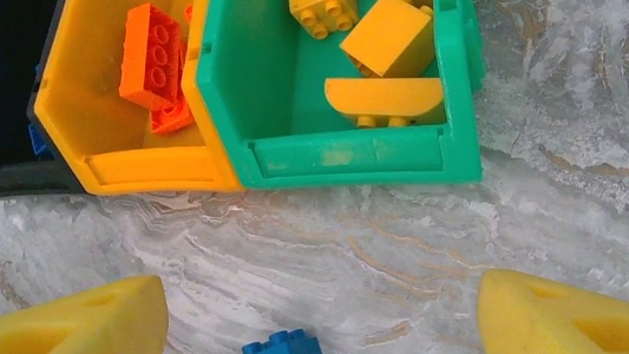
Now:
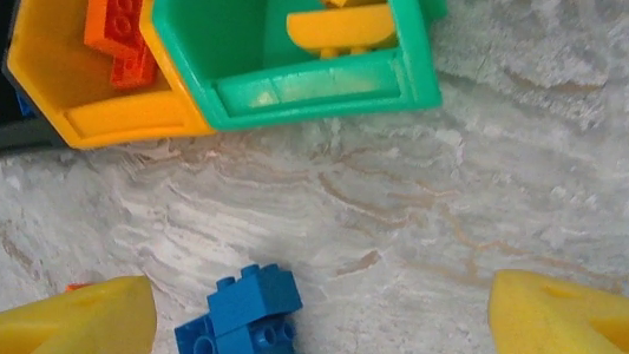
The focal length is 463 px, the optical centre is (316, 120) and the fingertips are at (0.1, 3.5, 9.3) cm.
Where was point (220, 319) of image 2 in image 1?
out of view
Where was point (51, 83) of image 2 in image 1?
[76, 128]
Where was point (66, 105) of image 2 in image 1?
[89, 152]
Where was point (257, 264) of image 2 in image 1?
[285, 330]
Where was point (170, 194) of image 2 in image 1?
[188, 246]
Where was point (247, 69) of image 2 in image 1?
[282, 129]
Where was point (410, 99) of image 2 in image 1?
[452, 174]
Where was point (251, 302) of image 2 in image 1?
out of view
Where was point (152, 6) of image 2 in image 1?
[197, 65]
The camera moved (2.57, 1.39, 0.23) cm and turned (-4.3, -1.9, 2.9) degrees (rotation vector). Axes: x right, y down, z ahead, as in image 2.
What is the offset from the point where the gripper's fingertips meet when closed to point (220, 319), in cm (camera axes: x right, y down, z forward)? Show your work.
Match in image 1: out of view, so can't triangulate
Depth ≈ 21.4 cm
Right of the camera = (x - centre x) × depth / focal length = (220 - 316) × 21.4 / 463 = -4.4 cm
Down from the camera = (y - centre y) × depth / focal length = (319 - 120) × 21.4 / 463 = 9.2 cm
Offset = (right, down, depth) - fingertips = (-4.4, 9.2, 21.4) - (0.1, 3.5, 9.3) = (-4.5, 5.7, 12.1) cm
Between the fingers? no
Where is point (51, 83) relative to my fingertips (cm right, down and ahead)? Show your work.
Match in image 1: (76, 128)
Lens distortion: small
Corrected for the turn = (76, 128) rotated by (4.3, 1.9, -2.9) degrees = (95, 105)
Parallax in x = 95 - 51 = 44 px
Pixels from centre = 95 - 316 = -221 px
Depth = (focal length × move right - pixels from centre × move ahead) / parallax = (463 × 2.57 - (-221) × 0.23) / 44 = (1189.91 - (-50.83)) / 44 = 1240.74 / 44 = 28.2 cm
Right of the camera ≈ -16.4 cm
Down from the camera ≈ -2.3 cm
Offset = (right, down, depth) - fingertips = (-16.4, -2.3, 28.2) - (0.1, 3.5, 9.3) = (-16.5, -5.8, 18.9) cm
Between the fingers? no
